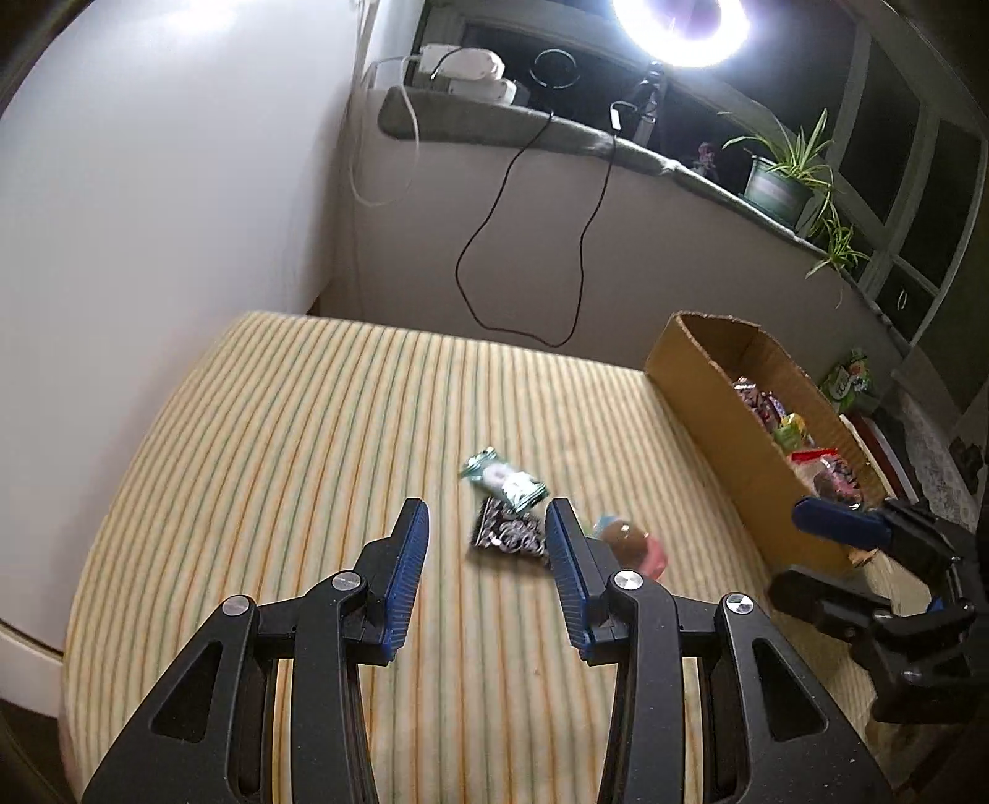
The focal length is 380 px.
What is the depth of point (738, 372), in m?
0.371
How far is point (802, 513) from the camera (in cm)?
13.5
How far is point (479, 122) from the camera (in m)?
0.410
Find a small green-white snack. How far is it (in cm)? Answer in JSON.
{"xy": [486, 470], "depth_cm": 20.8}
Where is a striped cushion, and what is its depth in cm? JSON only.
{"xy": [286, 453], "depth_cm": 18.7}
